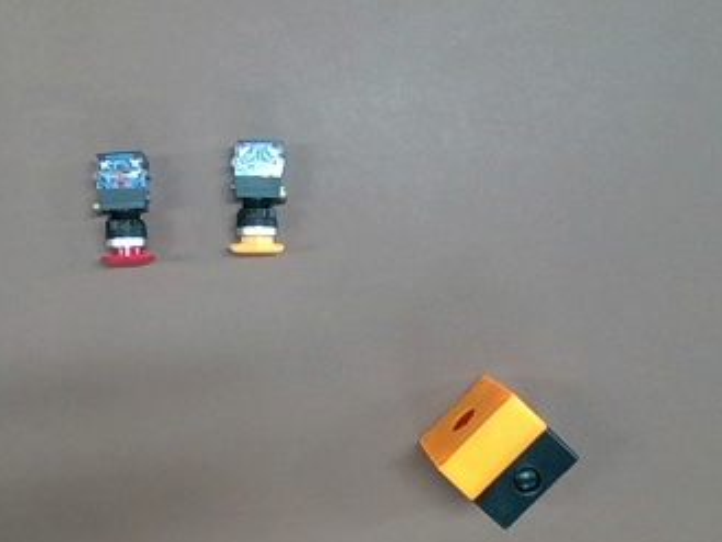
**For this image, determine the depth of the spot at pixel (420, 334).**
Estimated at 64.1cm.

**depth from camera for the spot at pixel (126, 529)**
Estimated at 62.4cm.

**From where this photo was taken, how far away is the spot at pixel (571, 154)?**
Roughly 64.5cm from the viewpoint.

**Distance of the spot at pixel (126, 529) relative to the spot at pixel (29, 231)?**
They're about 23.9cm apart.

